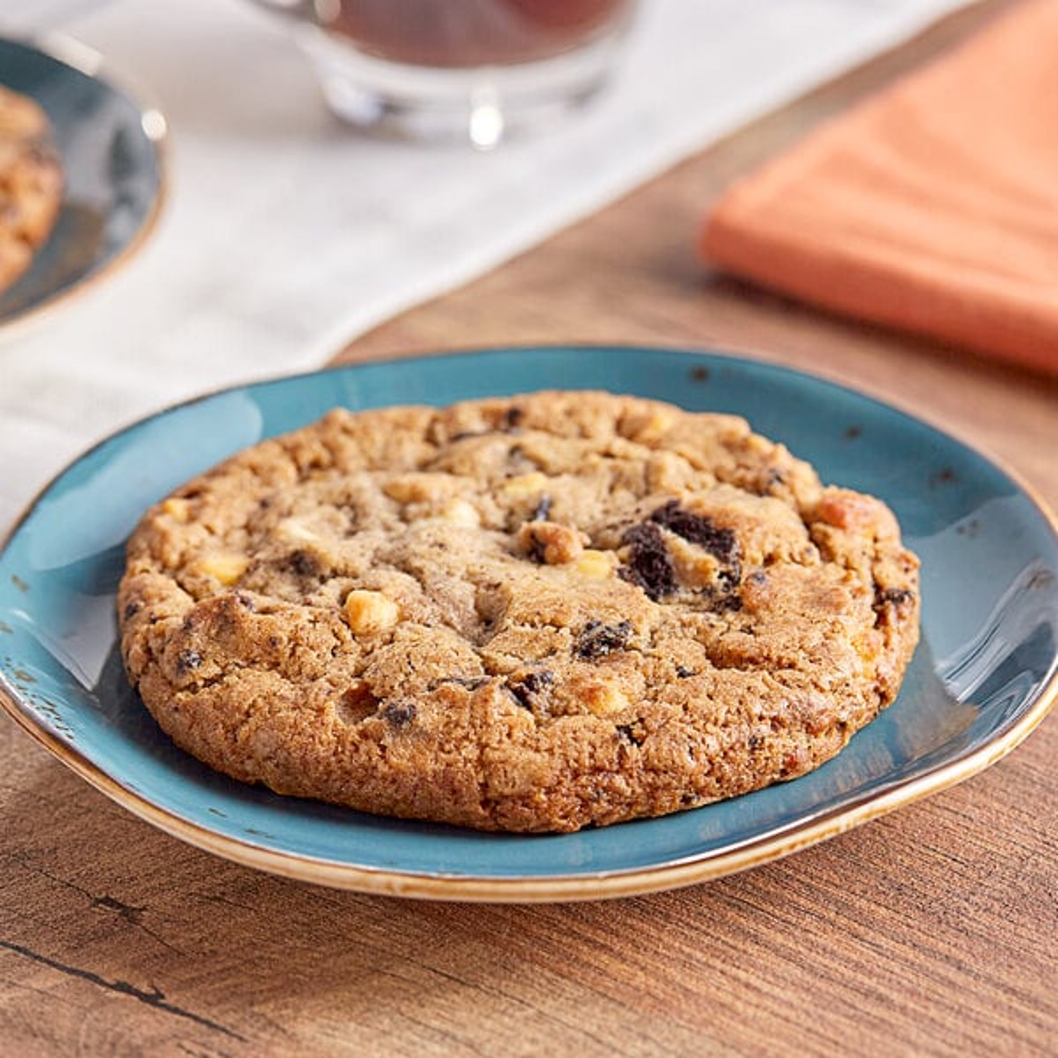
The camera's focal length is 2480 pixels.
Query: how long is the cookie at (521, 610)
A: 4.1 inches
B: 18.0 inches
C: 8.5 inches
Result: A
